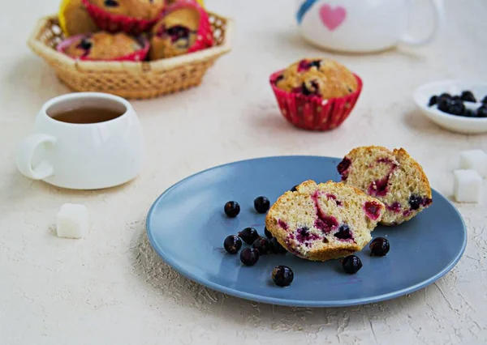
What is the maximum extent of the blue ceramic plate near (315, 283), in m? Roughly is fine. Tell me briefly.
Around 0.21 meters, longest side.
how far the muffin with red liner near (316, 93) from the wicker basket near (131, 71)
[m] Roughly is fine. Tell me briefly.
Straight line: 0.16 meters.
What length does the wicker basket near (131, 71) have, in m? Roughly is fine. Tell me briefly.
around 0.18 meters
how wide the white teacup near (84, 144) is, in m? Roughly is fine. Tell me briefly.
Somewhere near 0.10 meters.
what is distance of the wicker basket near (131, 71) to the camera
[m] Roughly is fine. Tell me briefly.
The camera is 0.93 meters from the wicker basket near (131, 71).
